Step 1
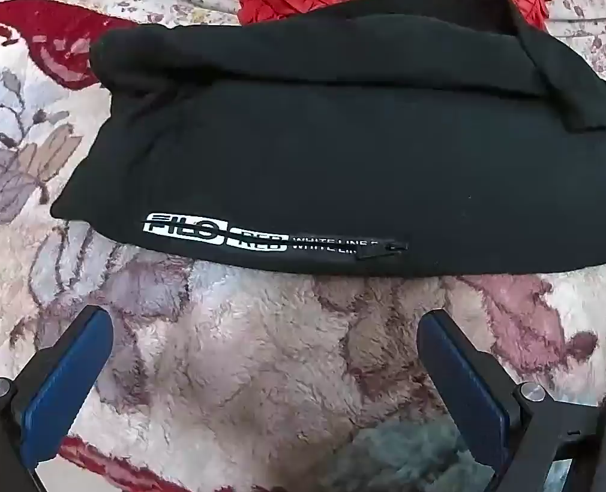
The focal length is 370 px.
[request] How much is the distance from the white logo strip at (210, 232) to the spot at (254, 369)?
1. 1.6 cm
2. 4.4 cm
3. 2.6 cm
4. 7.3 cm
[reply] 4
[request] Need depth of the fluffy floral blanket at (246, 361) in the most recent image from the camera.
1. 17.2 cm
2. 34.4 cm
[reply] 1
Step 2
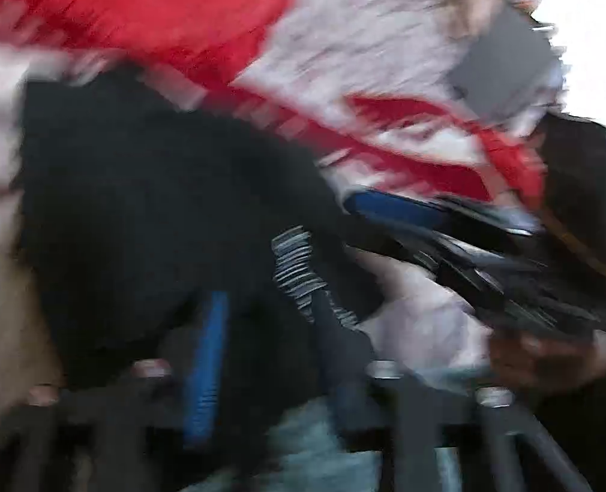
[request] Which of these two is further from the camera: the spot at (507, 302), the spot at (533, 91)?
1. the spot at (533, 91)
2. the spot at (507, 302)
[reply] 1
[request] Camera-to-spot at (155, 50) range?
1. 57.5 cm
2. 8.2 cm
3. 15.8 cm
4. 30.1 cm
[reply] 4
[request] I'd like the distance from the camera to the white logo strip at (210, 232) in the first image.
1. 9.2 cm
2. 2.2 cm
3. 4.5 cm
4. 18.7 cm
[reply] 4
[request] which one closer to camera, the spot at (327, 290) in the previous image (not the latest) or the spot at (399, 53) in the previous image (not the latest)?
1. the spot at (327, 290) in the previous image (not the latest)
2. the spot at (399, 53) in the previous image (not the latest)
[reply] 1
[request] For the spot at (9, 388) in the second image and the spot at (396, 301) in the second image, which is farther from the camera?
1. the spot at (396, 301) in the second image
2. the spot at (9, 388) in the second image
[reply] 1
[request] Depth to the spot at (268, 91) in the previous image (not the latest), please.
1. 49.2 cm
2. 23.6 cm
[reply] 2
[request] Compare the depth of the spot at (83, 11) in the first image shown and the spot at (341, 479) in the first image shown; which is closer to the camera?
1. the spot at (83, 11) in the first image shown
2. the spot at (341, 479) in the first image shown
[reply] 2
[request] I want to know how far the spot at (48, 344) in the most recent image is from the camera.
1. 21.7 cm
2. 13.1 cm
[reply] 2
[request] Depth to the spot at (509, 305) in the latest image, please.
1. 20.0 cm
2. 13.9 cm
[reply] 2
